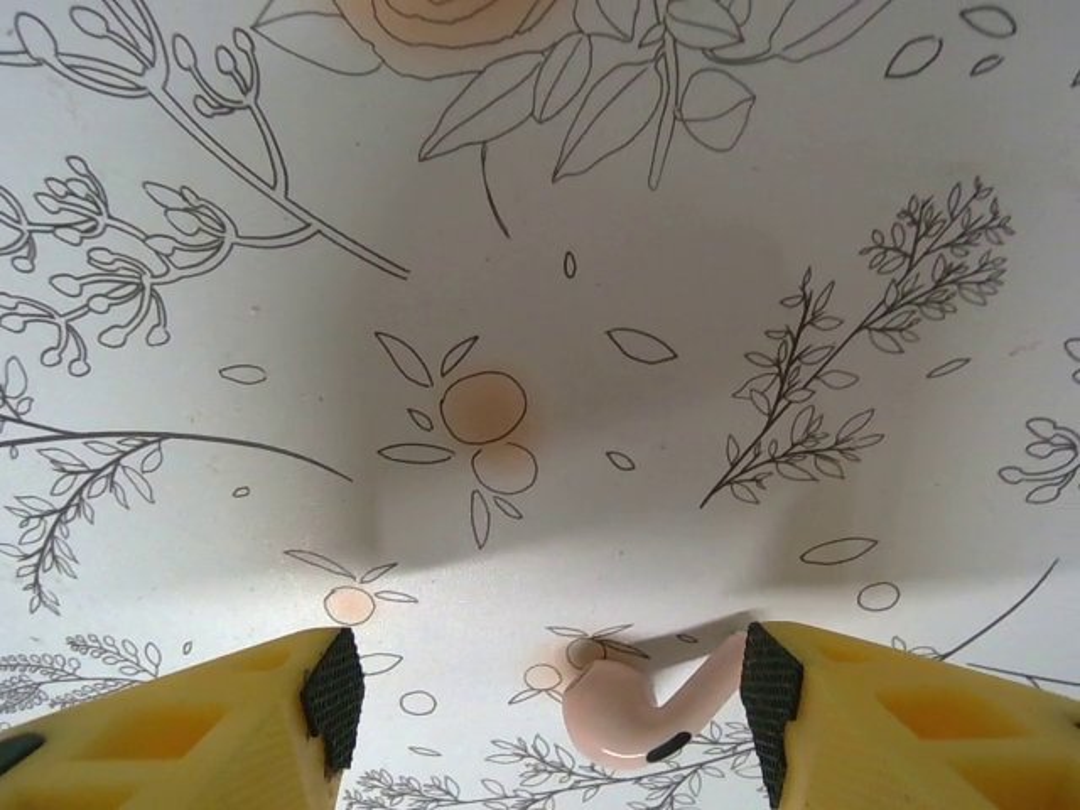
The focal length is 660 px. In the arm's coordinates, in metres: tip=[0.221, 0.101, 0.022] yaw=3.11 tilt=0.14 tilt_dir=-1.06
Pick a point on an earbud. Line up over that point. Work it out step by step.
Earbud: at (616, 724)
Going straight down, the gripper lands at: (557, 597)
Error right in the image ≈ 0.010 m
Error up in the image ≈ -0.018 m
Image right, in the arm's axes = (cos(yaw), sin(yaw)) = (cos(3.11), sin(3.11)) = (-1.000, 0.032)
Image up, in the arm's axes = (-sin(yaw), cos(yaw)) = (-0.032, -1.000)
Move = error right · image right + error up · image up = 0.010 · (-1.000, 0.032) + (-0.018) · (-0.032, -1.000) = (-0.009, 0.018) m
Goal = tip + move = (0.221, 0.101) + (-0.009, 0.018) = (0.212, 0.119) m
Distance to move = √((-0.009)² + 0.018²) = 0.02012 m
Lined up already (within 0.02 m)? 0.02012 ≥ 0.02, so no
